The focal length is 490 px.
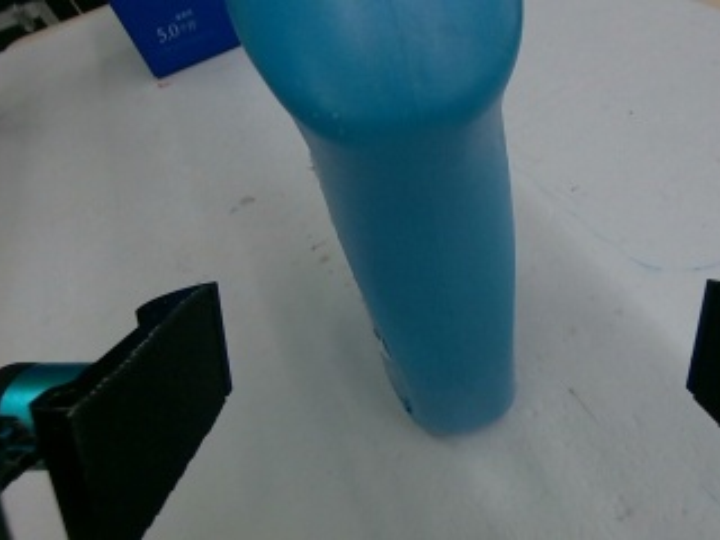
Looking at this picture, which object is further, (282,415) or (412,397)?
(282,415)

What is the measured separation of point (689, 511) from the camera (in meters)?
0.149

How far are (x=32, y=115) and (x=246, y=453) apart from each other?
389 mm

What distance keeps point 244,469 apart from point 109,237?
18.3 centimetres

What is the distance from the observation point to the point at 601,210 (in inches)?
9.15

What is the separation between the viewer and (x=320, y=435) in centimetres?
19.9

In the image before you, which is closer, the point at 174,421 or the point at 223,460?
the point at 174,421

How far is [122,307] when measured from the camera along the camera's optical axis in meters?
0.271

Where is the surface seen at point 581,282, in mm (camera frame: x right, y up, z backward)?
(100, -6, -211)

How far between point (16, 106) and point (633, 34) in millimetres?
506

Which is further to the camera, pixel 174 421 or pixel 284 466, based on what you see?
pixel 284 466

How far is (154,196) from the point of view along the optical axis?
325mm

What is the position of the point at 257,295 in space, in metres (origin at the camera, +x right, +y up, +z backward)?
(-0.051, -0.013, -0.253)

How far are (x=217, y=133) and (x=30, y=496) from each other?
238 mm

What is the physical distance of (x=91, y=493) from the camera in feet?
0.206

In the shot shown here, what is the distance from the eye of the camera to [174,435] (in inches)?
3.15

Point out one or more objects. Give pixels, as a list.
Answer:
- bottle [424, 226]

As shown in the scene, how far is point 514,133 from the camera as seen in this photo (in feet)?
0.922
